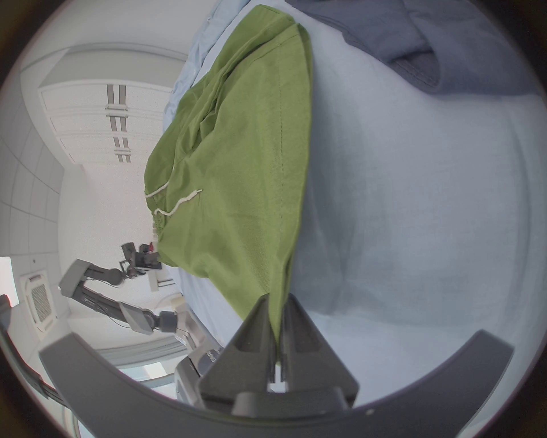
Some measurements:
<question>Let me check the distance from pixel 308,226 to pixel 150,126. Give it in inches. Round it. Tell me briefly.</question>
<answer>As the crow flies, pixel 308,226 to pixel 150,126 is 78 in.</answer>
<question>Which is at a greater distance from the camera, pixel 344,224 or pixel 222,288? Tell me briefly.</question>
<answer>Comparing how far pixel 344,224 and pixel 222,288 are from the camera, the farther is pixel 222,288.</answer>
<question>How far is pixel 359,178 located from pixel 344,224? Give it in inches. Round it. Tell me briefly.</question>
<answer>Measured in 3D, the distance from pixel 359,178 to pixel 344,224 is 1 in.</answer>
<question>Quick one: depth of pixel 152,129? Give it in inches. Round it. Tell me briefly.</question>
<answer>Measured from the camera, pixel 152,129 is 47 in away.</answer>
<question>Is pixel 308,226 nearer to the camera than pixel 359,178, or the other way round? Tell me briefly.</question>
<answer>Of pixel 359,178 and pixel 308,226, the camera is closer to pixel 359,178.</answer>
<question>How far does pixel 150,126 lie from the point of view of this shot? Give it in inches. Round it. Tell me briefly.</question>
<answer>Pixel 150,126 has a depth from the camera of 45 in.</answer>
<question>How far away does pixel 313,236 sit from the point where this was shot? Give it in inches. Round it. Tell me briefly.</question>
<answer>Pixel 313,236 appears at a camera distance of 3 in.</answer>
